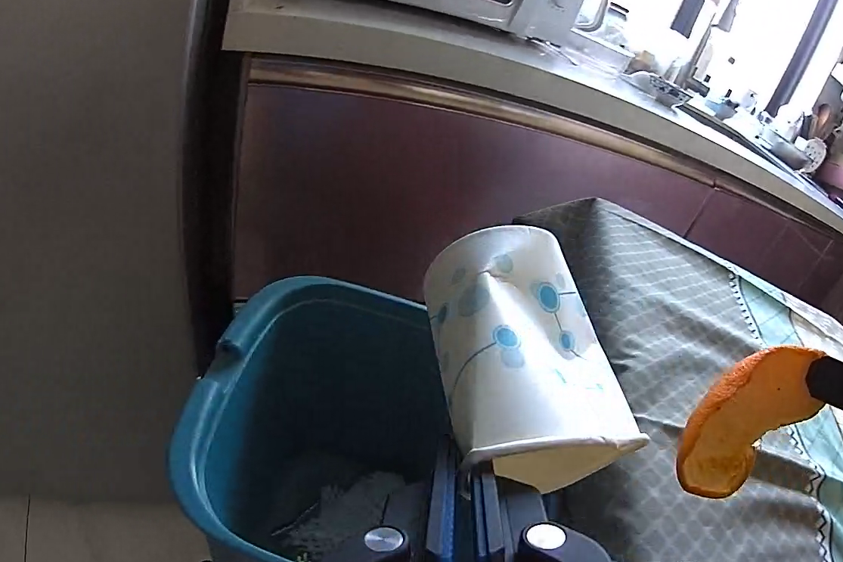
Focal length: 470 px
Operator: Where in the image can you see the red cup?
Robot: There isn't a red cup in this view.
Operator: Find the bin and give the pixel.
Robot: x=303, y=401
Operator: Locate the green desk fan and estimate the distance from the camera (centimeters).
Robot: I don't see the green desk fan anywhere in the frame.
